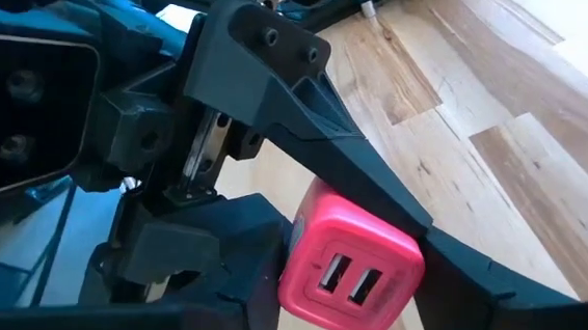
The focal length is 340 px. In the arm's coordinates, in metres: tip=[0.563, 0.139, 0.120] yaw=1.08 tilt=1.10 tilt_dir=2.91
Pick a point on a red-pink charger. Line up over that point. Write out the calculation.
Red-pink charger: at (353, 273)
Spot straight below the gripper: (349, 230)
Gap right in the image ≈ 0.007 m
Gap up in the image ≈ -0.021 m
Image right, in the arm's axes = (cos(yaw), sin(yaw)) = (cos(1.08), sin(1.08)) = (0.471, 0.882)
Image up, in the arm's axes = (-sin(yaw), cos(yaw)) = (-0.882, 0.471)
Move = gap right × image right + gap up × image up = 0.007 × (0.471, 0.882) + (-0.021) × (-0.882, 0.471) = (0.022, -0.004) m
Target = tip + move = (0.563, 0.139) + (0.022, -0.004) = (0.585, 0.135) m
Length of the move = √(0.022² + (-0.004)²) = 0.022 m
Lined up to begin with (within 0.02 m)? 0.022 ≥ 0.02, so no
